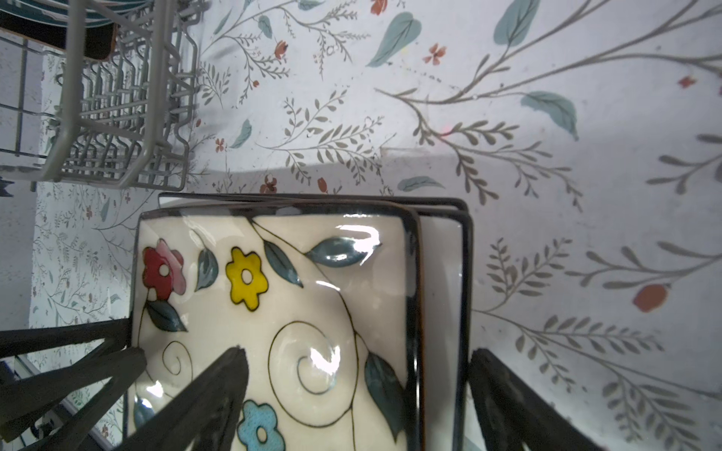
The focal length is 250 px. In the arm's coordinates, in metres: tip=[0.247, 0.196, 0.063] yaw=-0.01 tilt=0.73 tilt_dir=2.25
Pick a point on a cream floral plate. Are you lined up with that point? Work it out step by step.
Cream floral plate: pixel (294, 282)
Spot straight below the gripper: (371, 349)
Offset right in the picture ≈ -0.041 m
Offset up in the picture ≈ 0.023 m
Picture right, in the arm's axes = (cos(yaw), sin(yaw)) = (cos(-0.01), sin(-0.01)) = (1.000, -0.010)
Picture up, in the arm's axes = (-sin(yaw), cos(yaw)) = (0.010, 1.000)
Move = offset right · picture right + offset up · picture up = -0.041 · (1.000, -0.010) + 0.023 · (0.010, 1.000) = (-0.041, 0.023) m
Goal = tip + move = (0.247, 0.196) + (-0.041, 0.023) = (0.206, 0.219) m
Distance to move = √((-0.041)² + 0.023²) = 0.047 m
Lined up (within 0.02 m)? 0.047 ≥ 0.02, so no
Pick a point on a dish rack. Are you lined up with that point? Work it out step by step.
Dish rack: pixel (126, 97)
Spot straight below the gripper: (371, 349)
Offset right in the picture ≈ -0.324 m
Offset up in the picture ≈ 0.197 m
Picture right, in the arm's axes = (cos(yaw), sin(yaw)) = (cos(-0.01), sin(-0.01)) = (1.000, -0.010)
Picture up, in the arm's axes = (-sin(yaw), cos(yaw)) = (0.010, 1.000)
Move = offset right · picture right + offset up · picture up = -0.324 · (1.000, -0.010) + 0.197 · (0.010, 1.000) = (-0.322, 0.200) m
Goal = tip + move = (0.247, 0.196) + (-0.322, 0.200) = (-0.075, 0.396) m
Distance to move = √((-0.322)² + 0.200²) = 0.379 m
Lined up (within 0.02 m)? 0.379 ≥ 0.02, so no
